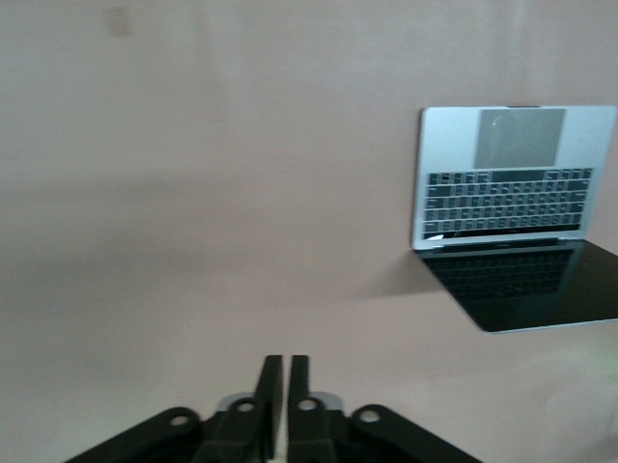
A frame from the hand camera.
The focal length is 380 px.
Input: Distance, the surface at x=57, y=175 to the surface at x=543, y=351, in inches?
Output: 33.1 inches
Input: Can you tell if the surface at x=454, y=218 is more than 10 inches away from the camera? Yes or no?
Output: yes
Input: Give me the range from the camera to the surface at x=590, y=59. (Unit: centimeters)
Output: 52.4 centimeters
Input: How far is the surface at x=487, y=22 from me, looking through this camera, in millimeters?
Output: 489 millimeters
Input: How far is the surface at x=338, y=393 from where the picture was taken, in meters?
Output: 0.654 meters
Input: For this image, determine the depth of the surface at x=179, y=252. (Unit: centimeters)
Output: 53.3 centimeters
